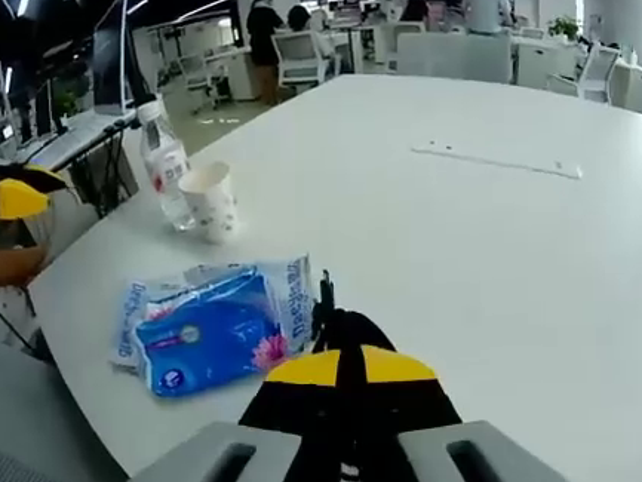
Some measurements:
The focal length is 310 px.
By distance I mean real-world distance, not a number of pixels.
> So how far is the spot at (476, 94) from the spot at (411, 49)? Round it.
The distance separating the spot at (476, 94) and the spot at (411, 49) is roughly 43 centimetres.
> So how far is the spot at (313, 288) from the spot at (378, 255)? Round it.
The distance separating the spot at (313, 288) and the spot at (378, 255) is roughly 8 centimetres.
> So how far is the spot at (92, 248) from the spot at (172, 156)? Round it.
The distance separating the spot at (92, 248) and the spot at (172, 156) is roughly 23 centimetres.
